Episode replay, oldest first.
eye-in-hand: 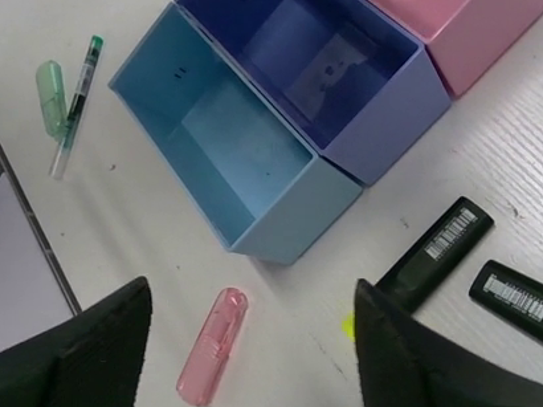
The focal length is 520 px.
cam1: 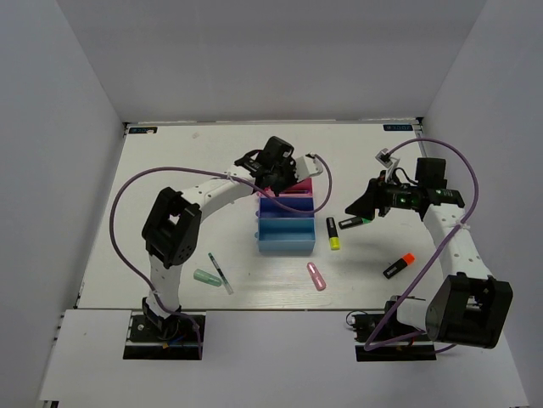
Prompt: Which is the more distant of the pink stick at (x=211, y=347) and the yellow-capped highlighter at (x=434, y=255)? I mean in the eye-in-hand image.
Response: the pink stick

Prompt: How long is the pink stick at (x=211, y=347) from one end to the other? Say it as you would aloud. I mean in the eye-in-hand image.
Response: eighty-seven millimetres

